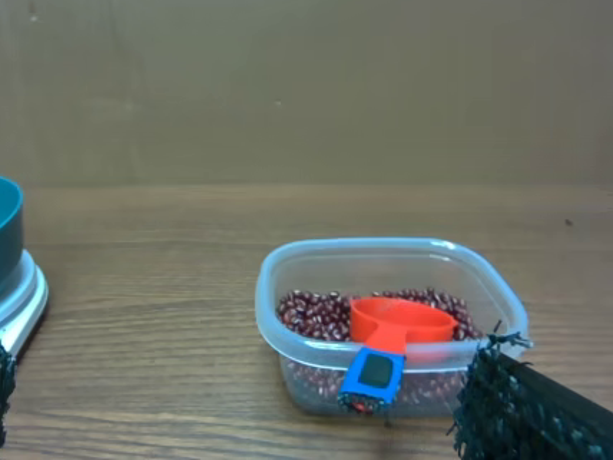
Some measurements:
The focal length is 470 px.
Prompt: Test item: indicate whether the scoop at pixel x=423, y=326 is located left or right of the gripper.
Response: right

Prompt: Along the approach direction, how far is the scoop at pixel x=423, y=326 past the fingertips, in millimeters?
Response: The scoop at pixel x=423, y=326: 153 millimeters.

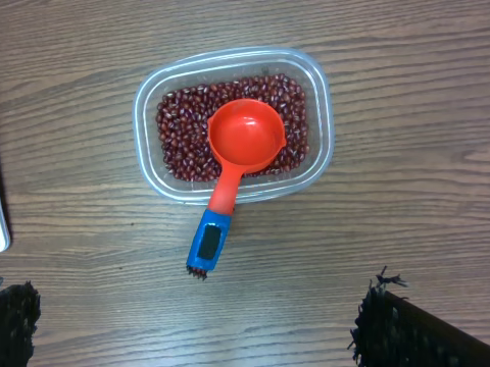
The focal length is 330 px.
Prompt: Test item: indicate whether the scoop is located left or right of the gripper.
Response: right

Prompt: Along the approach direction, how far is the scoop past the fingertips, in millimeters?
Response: The scoop: 208 millimeters.

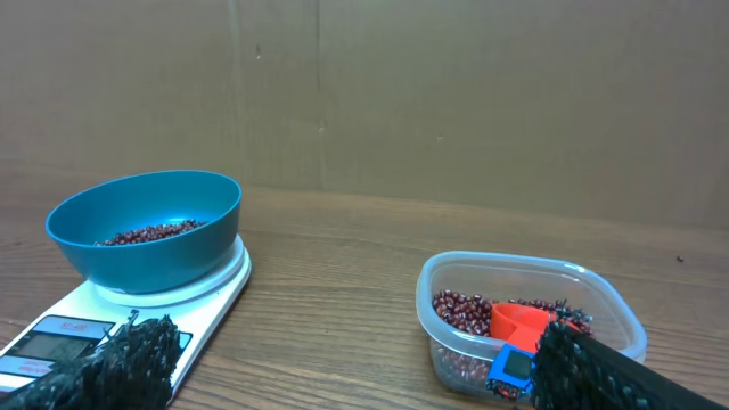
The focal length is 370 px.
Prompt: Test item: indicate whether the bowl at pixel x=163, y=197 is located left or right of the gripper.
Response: left

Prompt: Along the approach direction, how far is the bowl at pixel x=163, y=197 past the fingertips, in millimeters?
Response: The bowl at pixel x=163, y=197: 321 millimeters.

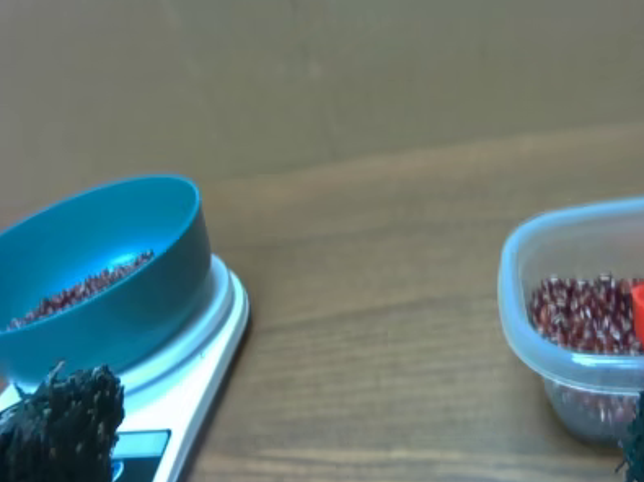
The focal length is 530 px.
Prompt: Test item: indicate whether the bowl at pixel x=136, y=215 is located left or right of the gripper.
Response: left

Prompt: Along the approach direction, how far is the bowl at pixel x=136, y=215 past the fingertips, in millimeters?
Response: The bowl at pixel x=136, y=215: 296 millimeters.

